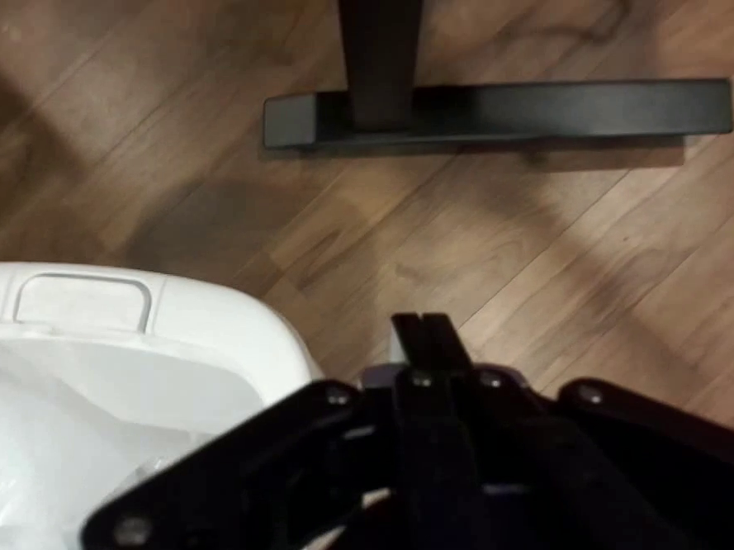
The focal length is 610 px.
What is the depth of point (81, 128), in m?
1.03
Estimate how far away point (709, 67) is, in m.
0.94
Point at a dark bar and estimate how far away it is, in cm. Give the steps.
Position in the image: (626, 108)
Edges: (263, 122), (731, 105)
Size in the image = √((731 − 263)² + (122 − 105)²) = 468 px
True size ≈ 67.3 cm
Depth = focal length × true size ÷ size in the image = 610 × 67.3 ÷ 468 = 87.7 cm
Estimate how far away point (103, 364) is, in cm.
37.9
